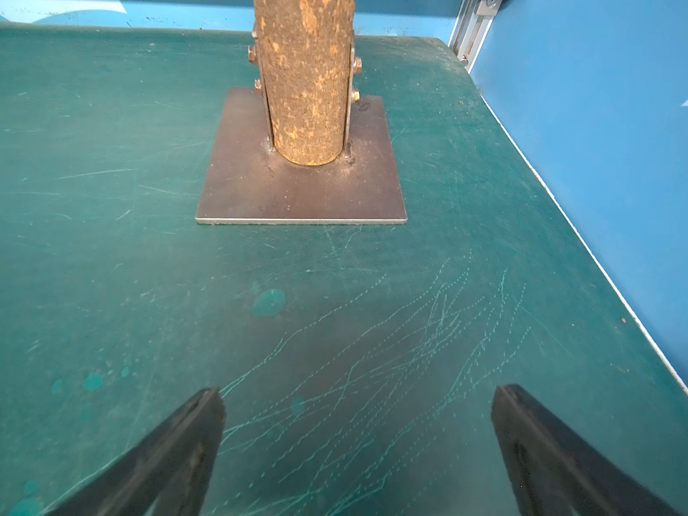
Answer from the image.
Input: What's the depth to point [157, 459], in mm? No need to be exact. Just the number.
Output: 66
Input: Which lies at a shorter distance from the camera: point [649, 343] or point [657, 325]?
Output: point [649, 343]
Input: Estimate the distance from the camera to point [215, 134]. Answer in mm. No need to be exact. Just the number.
Output: 246
Input: Is point [95, 33] at less than 170 mm from the camera? (Y/N)
Output: N
Input: How far does point [518, 25] lie from the point of view of this shot, in mm? No need to be exact. Just the number.
Output: 332
